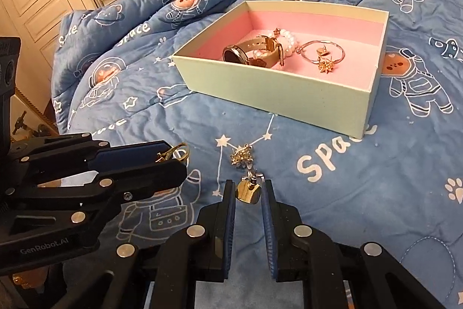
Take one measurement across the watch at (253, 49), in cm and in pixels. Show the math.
Actual span ≈ 5.9 cm
Opposite edges: (227, 46), (283, 54)
Span in pixels = √((283 - 227)² + (54 - 46)²) = 57 px
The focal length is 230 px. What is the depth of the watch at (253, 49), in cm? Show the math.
Depth = focal length × actual span / span in pixels = 230 × 5.9 / 57 = 23.8 cm
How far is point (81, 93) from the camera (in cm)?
32.5
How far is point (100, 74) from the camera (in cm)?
33.0
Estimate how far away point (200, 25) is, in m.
0.368
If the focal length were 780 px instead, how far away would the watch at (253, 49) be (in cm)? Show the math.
Depth = focal length × actual span / span in pixels = 780 × 5.9 / 57 = 80.7 cm
